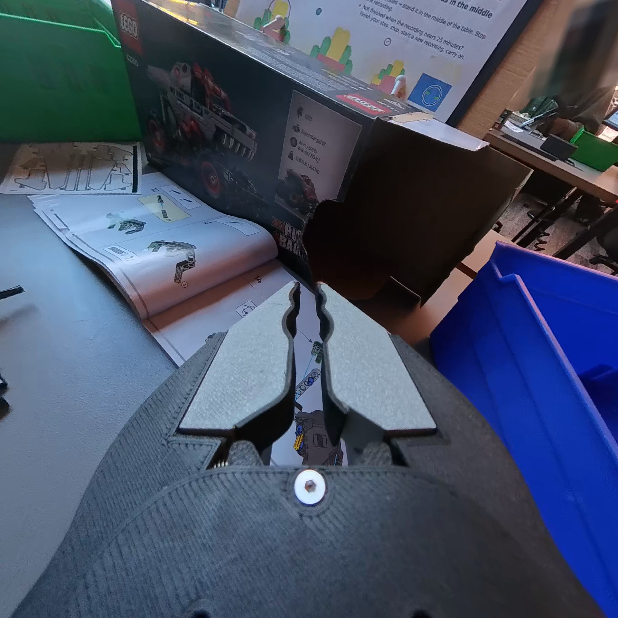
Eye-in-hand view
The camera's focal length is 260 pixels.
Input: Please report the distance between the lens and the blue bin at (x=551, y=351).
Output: Approximately 126 mm.
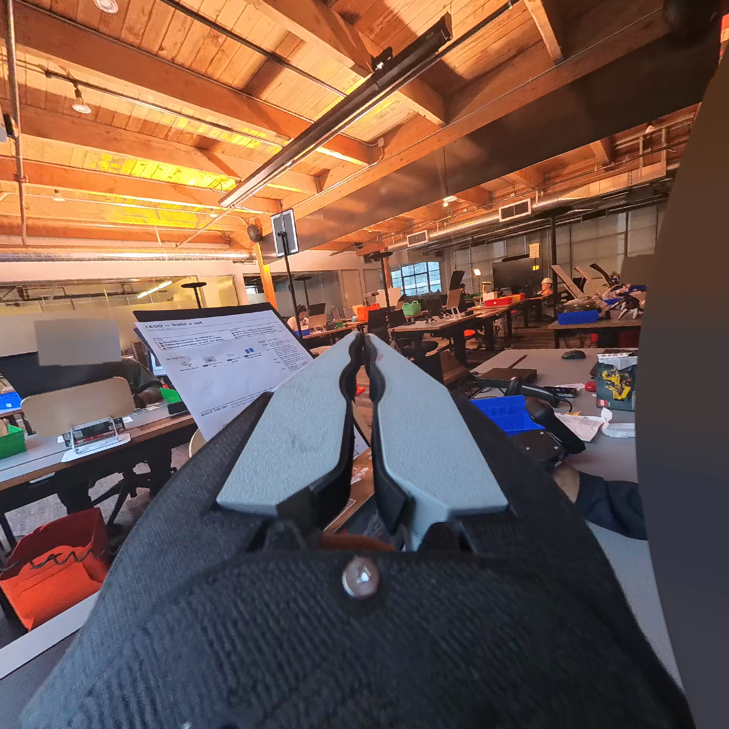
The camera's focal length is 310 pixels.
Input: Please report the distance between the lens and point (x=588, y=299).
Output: Approximately 2677 mm.
